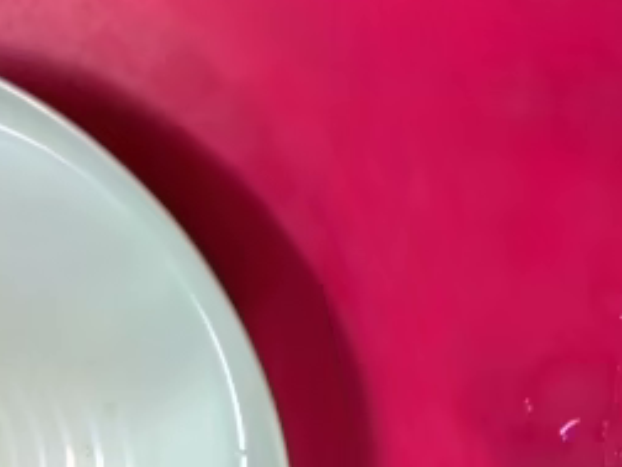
| the spot at pixel [272, 87] depth value | 6 in |
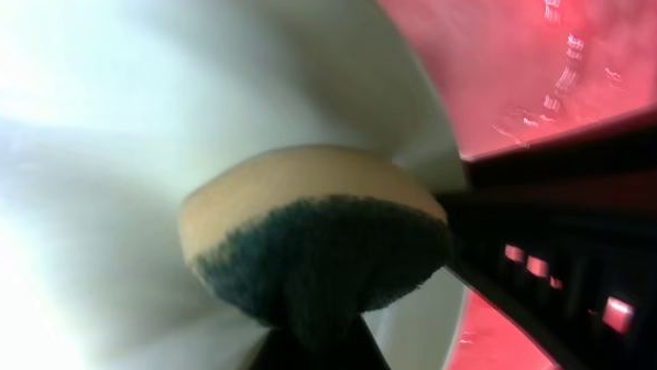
| the spot at pixel [250, 145] depth value | 3 in |
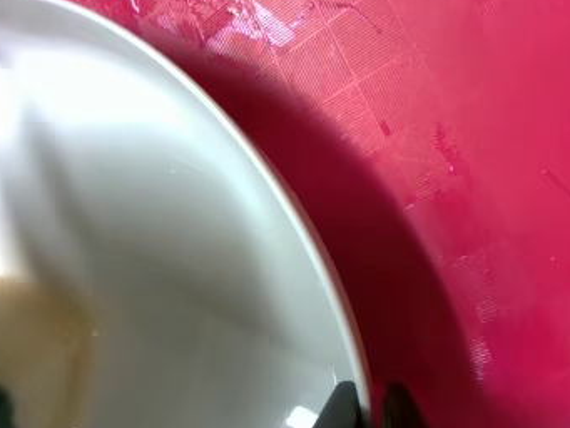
| the spot at pixel [333, 387] depth value | 4 in |
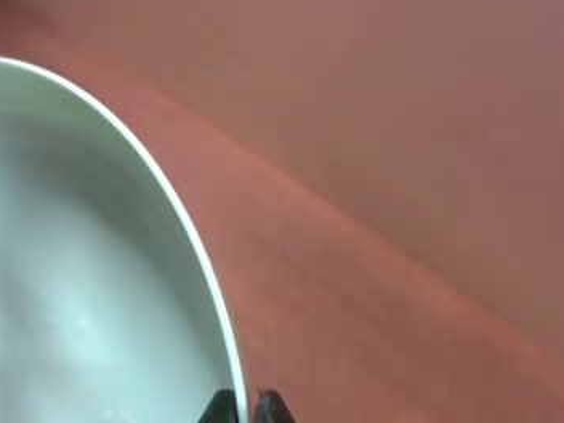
| the spot at pixel [313, 284] depth value | 16 in |
